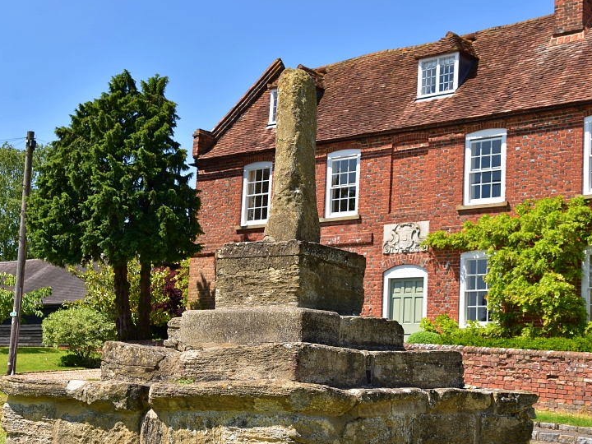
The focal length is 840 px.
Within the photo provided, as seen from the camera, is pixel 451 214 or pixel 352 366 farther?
pixel 451 214

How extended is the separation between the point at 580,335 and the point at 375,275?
6.16m

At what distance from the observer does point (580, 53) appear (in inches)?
834

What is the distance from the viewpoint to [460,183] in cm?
2148

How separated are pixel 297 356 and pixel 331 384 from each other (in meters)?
0.46

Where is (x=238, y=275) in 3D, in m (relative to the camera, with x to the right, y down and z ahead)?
(-0.49, 0.45, 7.25)

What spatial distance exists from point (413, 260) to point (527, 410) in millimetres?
13884

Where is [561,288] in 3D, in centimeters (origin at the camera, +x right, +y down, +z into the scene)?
(588, 146, 1842)

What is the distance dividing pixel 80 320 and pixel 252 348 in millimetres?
17880

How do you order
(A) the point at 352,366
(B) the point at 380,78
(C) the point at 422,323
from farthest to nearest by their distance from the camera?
(B) the point at 380,78 → (C) the point at 422,323 → (A) the point at 352,366

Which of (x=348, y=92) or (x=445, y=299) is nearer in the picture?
(x=445, y=299)

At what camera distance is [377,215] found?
2301 cm

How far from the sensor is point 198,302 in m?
27.0

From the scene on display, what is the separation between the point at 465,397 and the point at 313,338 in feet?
5.78

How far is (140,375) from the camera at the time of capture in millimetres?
7081

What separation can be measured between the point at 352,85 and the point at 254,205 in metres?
4.81

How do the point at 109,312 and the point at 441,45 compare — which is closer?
the point at 441,45

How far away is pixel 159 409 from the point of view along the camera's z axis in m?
6.65

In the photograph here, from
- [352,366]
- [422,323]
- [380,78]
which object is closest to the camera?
[352,366]

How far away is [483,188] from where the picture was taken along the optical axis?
2125 cm

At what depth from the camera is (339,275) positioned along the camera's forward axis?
748 cm

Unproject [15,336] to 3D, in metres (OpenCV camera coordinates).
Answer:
(-7.48, 3.06, 22.99)

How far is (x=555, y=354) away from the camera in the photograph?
16.3 meters
